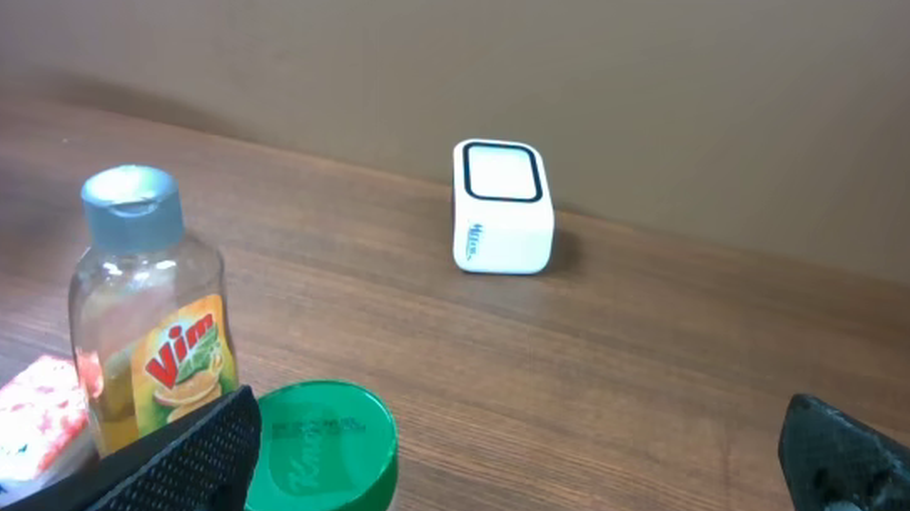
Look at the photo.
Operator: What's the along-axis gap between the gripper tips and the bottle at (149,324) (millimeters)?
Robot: About 105 millimeters
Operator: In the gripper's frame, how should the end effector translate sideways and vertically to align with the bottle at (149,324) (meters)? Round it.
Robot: Left: 0.15 meters, down: 0.06 meters
